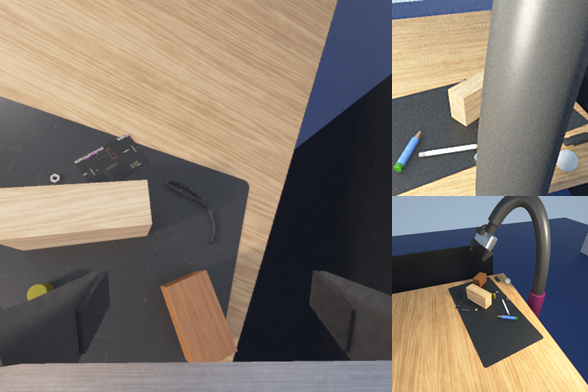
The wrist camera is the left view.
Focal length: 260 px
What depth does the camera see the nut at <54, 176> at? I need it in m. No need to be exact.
Looks like 0.33 meters.
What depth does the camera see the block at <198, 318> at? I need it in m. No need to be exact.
Looks like 0.27 meters.
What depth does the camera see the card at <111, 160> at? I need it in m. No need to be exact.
Looks like 0.36 meters.
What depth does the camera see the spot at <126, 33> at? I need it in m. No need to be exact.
Looks like 0.44 meters.
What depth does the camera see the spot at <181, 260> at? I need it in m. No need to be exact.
Looks like 0.34 meters.
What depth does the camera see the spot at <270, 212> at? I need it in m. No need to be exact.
Looks like 0.40 meters.
